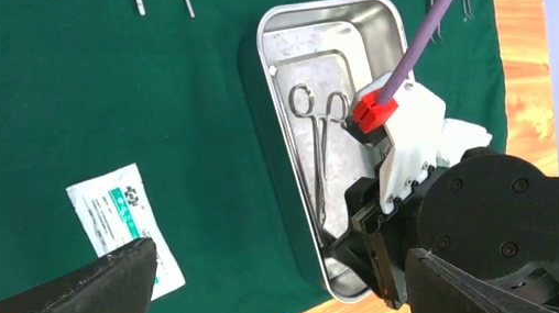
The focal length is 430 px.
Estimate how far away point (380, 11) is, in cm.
39.0
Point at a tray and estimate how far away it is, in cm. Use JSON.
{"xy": [336, 44], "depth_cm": 39.7}
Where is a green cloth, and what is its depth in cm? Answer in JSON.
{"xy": [50, 92], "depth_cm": 26.5}
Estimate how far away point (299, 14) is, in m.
0.35
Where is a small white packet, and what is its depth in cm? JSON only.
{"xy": [111, 203], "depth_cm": 28.5}
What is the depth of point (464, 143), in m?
0.48
